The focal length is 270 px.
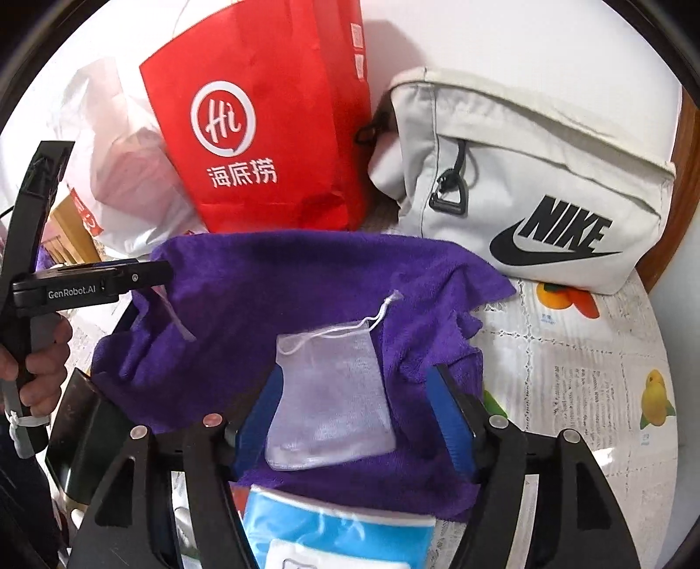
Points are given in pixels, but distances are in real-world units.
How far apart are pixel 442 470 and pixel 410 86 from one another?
0.277 meters

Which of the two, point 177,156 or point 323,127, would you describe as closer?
point 323,127

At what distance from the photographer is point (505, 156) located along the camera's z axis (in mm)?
164

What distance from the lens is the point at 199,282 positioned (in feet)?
0.895

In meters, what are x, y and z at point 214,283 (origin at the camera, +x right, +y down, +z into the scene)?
(-0.156, -0.016, 0.267)

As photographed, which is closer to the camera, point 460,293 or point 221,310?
point 460,293

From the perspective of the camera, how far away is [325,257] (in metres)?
0.255

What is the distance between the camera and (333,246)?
0.248m

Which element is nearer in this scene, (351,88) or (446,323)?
(446,323)

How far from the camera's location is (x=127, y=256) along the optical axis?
311mm

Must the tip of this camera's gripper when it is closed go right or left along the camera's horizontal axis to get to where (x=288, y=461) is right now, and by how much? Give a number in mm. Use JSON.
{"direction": "left", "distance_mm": 44}

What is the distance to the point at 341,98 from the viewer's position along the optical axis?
0.620 ft

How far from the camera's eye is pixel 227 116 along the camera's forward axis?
193mm

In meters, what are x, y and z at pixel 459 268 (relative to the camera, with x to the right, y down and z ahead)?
(0.082, -0.023, 0.203)

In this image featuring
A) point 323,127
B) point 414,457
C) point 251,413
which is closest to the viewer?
point 251,413

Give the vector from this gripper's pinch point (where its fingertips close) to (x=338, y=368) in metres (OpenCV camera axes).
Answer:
(-0.013, 0.014, 0.059)

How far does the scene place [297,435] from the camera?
16.0 centimetres

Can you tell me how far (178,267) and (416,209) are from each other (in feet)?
0.924

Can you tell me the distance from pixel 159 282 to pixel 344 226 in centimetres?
18.6

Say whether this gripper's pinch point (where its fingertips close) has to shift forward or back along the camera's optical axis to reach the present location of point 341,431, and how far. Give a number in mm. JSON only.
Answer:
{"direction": "forward", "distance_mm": 29}

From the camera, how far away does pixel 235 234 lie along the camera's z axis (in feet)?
0.874

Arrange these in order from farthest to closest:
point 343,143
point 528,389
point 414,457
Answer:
point 343,143, point 528,389, point 414,457

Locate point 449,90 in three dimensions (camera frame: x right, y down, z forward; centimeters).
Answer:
(7.3, -16.1, 15.5)

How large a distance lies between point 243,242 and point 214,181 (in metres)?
0.089

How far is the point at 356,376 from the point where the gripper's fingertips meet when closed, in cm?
5.7

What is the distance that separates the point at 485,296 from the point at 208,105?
31.9cm

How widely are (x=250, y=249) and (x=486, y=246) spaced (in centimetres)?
23.3
